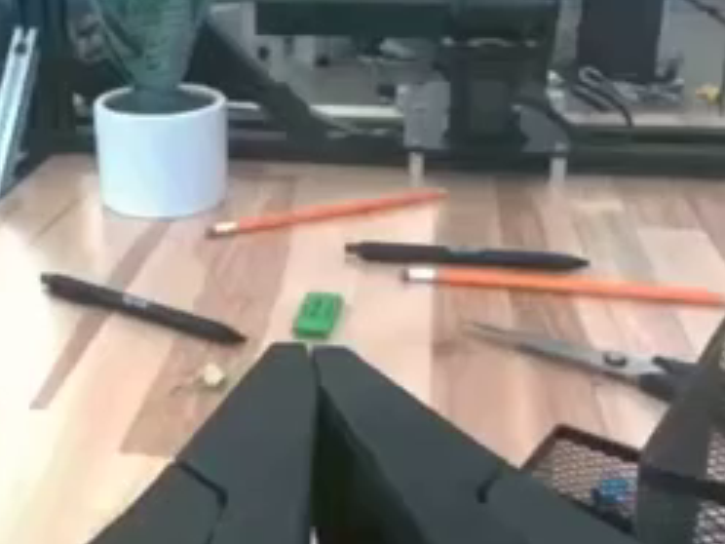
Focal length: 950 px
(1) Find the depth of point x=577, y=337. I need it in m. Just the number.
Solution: 0.526
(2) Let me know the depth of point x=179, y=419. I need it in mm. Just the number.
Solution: 436
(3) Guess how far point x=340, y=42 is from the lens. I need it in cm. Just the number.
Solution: 122.2
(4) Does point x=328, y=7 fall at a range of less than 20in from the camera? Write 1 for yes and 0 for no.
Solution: 0
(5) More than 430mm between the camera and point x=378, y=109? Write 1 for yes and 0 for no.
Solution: 1
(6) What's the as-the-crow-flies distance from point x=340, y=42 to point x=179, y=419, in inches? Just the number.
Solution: 34.2
